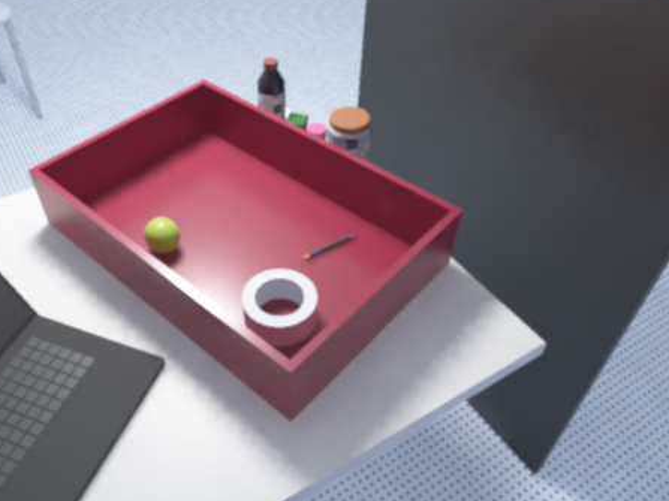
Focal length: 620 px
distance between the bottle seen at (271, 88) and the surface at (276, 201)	25cm
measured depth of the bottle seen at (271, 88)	123cm
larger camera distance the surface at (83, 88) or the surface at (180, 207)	the surface at (83, 88)
